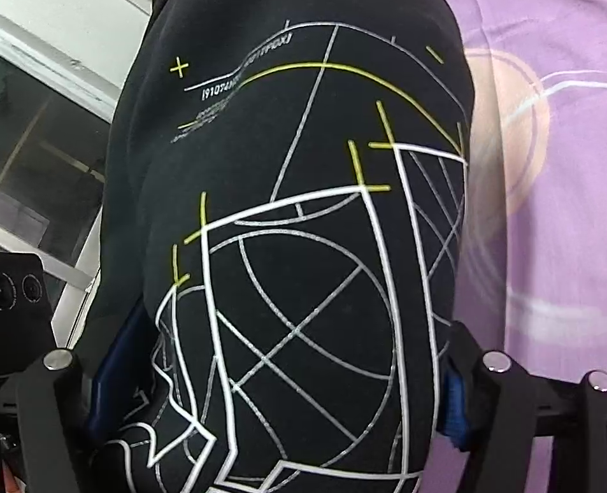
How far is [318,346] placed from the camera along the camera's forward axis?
73mm

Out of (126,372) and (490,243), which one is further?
(490,243)

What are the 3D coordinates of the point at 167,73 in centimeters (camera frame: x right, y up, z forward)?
(-4.4, 5.5, 11.3)

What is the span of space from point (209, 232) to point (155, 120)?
0.187 ft

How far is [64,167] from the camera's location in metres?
1.102

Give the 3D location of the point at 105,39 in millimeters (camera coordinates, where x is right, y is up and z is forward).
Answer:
(-657, 667, 1043)

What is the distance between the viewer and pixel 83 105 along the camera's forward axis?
3.643ft

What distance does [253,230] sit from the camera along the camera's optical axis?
80 millimetres

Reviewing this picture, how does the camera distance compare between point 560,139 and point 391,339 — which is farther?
point 560,139

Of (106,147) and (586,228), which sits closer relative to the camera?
(586,228)

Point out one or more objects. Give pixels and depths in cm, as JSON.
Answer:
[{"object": "purple sheet", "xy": [600, 85], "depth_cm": 15.7}]

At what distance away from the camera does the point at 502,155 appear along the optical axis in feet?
0.688

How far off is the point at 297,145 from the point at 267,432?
0.198 ft

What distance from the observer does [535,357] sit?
0.153 metres

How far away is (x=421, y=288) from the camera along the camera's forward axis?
3.22 inches

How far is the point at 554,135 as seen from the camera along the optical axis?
182mm

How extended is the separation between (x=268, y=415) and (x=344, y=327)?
0.022 meters

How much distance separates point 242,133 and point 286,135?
1.1 centimetres
